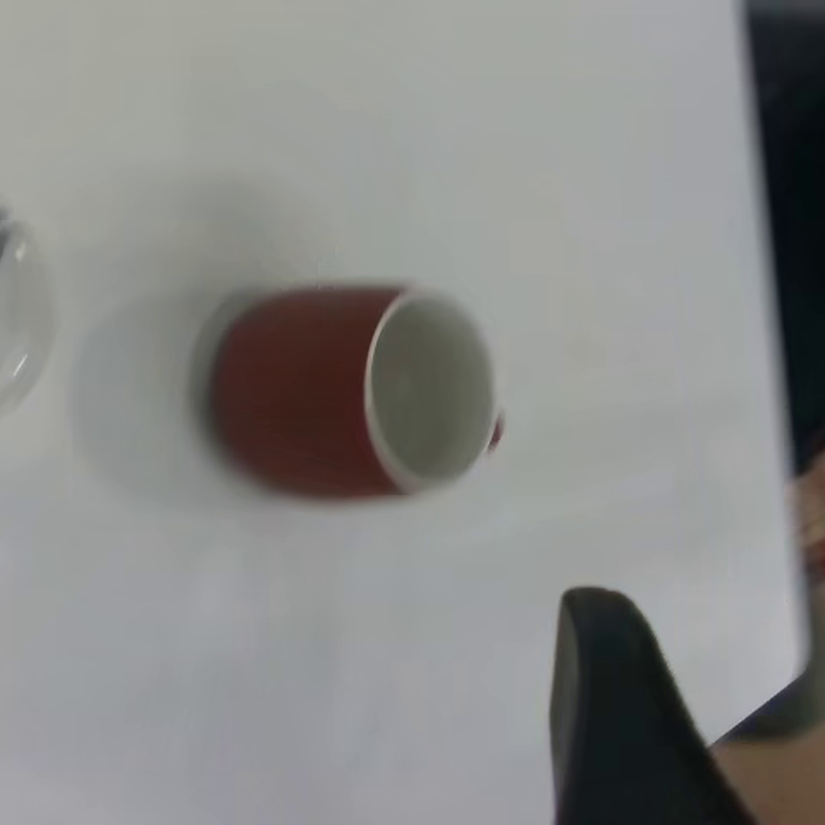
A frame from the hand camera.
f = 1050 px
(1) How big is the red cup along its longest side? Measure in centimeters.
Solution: About 11.1 cm.
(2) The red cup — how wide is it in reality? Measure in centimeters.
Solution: About 7.8 cm.
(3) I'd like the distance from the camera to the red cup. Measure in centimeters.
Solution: About 36.7 cm.
